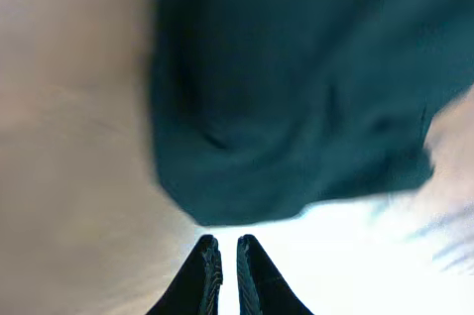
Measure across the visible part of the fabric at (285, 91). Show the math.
Real size ≈ 24.9 cm
Endpoints: (151, 91), (464, 91)
Size in the image = 464 - 151 = 313 px
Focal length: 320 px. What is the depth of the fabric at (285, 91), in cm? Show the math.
Distance from the camera = focal length × real size / size in the image = 320 × 24.9 / 313 = 25.5 cm
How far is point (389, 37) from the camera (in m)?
0.250
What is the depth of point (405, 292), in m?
0.253
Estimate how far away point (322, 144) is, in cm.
24.5
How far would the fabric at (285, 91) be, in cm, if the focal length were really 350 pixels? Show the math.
Distance from the camera = focal length × real size / size in the image = 350 × 24.9 / 313 = 27.8 cm
